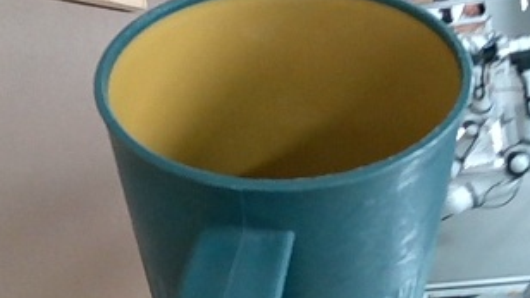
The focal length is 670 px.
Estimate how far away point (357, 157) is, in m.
0.190
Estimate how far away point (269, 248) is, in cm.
11.8
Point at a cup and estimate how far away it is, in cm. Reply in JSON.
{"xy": [281, 112], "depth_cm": 19.0}
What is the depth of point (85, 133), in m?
0.634
